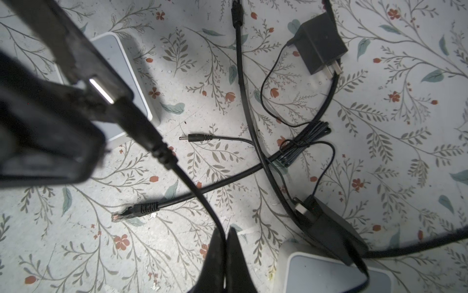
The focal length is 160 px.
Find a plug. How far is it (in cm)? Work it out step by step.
Pixel: (317, 41)
Edges: (303, 22), (340, 73)
Apparent span = √((340 - 303)² + (73 - 22)²) = 63 px
Physical span ≈ 6.7 cm
Distance = focal length × physical span / apparent span = 160 × 6.7 / 63 = 17.0 cm
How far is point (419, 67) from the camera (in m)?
0.208
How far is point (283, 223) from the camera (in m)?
0.179
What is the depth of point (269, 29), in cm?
20.6
